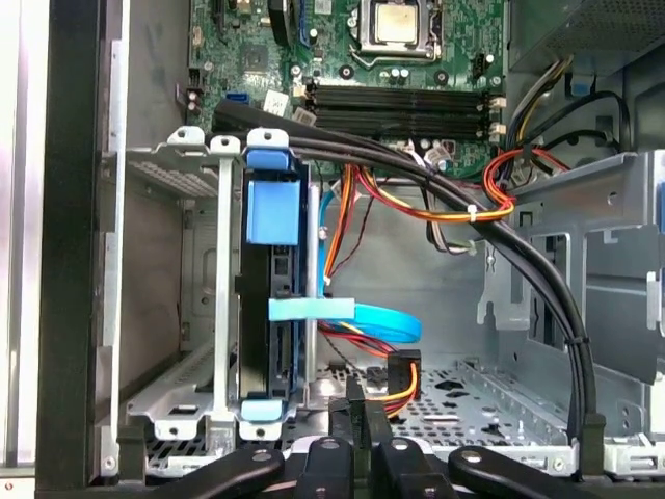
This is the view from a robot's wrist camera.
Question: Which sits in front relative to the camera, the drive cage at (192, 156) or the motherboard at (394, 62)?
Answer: The drive cage.

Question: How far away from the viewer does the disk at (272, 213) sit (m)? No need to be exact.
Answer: 0.17 m.

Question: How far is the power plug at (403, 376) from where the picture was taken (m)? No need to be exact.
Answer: 0.19 m.

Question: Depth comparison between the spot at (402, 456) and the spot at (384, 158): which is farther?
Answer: The spot at (384, 158).

